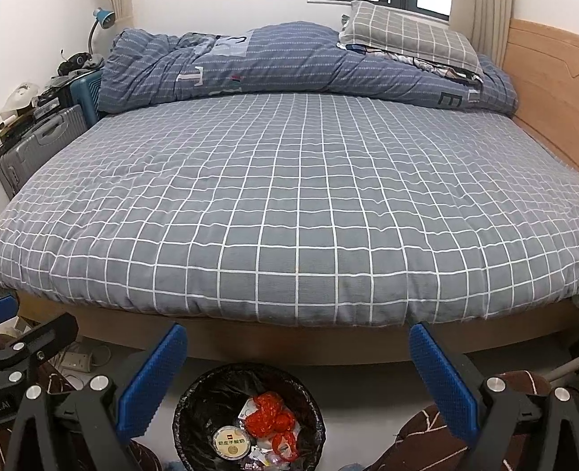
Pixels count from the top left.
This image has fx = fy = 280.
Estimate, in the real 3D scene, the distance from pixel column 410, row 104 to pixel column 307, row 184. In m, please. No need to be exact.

They're about 0.83m apart.

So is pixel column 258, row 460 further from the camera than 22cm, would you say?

Yes

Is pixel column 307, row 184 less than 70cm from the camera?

Yes

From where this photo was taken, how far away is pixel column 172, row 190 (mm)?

476mm from the camera.

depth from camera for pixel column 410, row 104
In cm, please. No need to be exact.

It's roughly 98cm from the lens.

